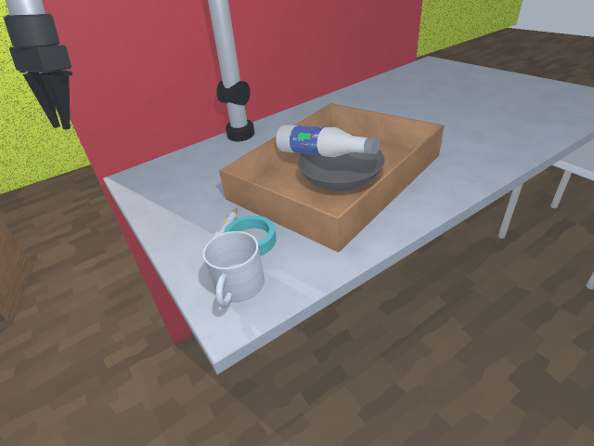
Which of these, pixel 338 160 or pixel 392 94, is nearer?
pixel 338 160

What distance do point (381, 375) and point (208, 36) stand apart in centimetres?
121.5

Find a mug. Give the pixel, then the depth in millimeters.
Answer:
[238,277], 572 millimeters

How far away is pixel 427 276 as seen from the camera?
1707mm

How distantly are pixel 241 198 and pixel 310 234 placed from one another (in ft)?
0.593

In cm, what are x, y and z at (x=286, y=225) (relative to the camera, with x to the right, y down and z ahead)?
(-2.1, 0.4, 74.0)

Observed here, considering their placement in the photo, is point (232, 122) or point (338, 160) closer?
point (338, 160)

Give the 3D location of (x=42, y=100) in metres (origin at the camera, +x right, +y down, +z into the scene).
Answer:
(-0.417, -0.201, 0.593)

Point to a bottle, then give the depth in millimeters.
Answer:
(323, 141), 777 millimeters

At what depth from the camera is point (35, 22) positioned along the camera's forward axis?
51.9 centimetres

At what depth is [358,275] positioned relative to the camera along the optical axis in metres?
0.637

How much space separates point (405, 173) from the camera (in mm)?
788

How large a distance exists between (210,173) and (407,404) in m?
0.978

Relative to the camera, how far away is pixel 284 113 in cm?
118.7

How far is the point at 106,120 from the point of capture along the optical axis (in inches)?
37.85

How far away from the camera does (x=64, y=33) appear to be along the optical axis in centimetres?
82.4

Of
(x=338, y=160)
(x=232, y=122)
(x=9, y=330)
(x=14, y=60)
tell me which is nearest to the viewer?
(x=14, y=60)

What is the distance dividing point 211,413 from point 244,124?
96.0 cm

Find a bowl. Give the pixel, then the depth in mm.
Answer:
(341,170), 882 mm

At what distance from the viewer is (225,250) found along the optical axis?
643mm
